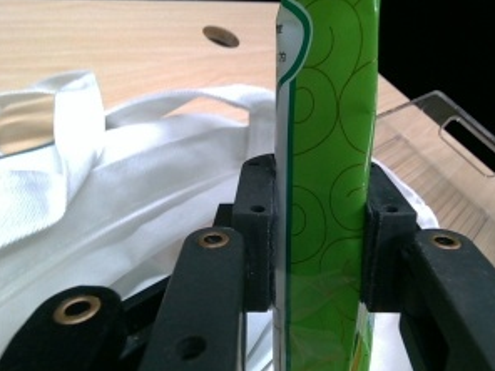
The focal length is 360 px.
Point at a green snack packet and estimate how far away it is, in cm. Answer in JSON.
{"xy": [326, 17], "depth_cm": 7.8}
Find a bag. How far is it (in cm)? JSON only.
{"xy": [142, 157], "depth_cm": 18.4}
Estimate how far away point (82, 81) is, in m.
0.232
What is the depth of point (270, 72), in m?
0.464
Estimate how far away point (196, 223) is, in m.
0.213
